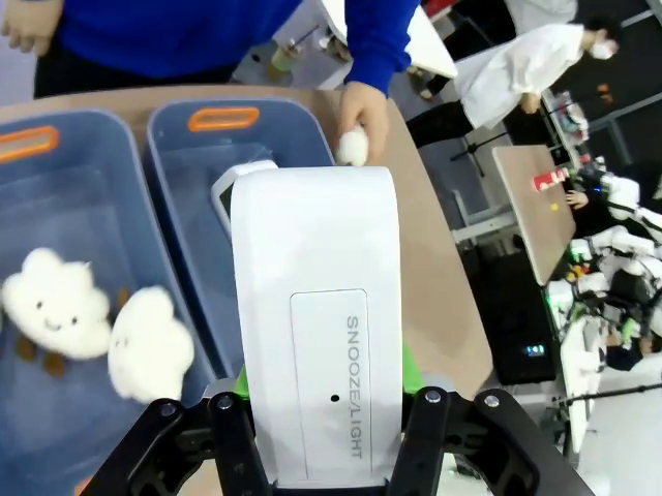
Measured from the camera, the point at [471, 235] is 1628 mm away.
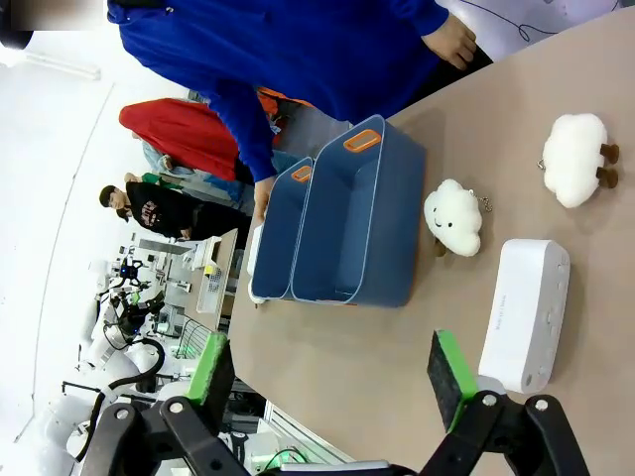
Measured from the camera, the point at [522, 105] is 380 mm away.
